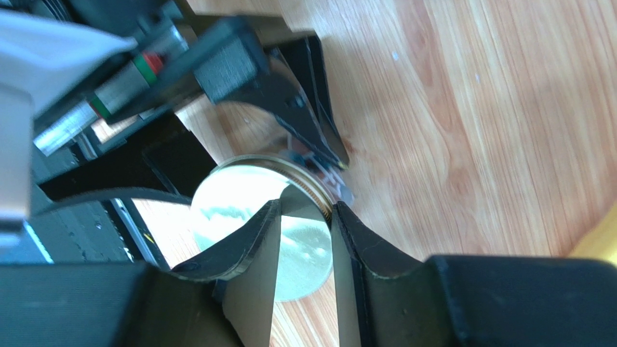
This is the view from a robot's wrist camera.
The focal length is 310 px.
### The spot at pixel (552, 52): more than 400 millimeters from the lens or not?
no

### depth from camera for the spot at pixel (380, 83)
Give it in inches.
7.2 inches

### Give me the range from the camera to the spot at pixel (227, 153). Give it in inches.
9.1 inches

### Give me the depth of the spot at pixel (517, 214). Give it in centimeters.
18.2 centimeters

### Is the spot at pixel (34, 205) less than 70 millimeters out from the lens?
no

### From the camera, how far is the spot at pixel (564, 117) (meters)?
0.159 meters

